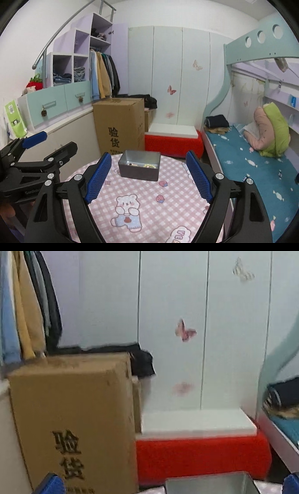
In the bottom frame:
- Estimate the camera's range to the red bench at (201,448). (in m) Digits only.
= 1.41
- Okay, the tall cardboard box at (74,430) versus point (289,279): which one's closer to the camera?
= tall cardboard box at (74,430)
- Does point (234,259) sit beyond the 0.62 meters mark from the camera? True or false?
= true
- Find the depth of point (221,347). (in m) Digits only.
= 1.66
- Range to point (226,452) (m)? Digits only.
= 1.42
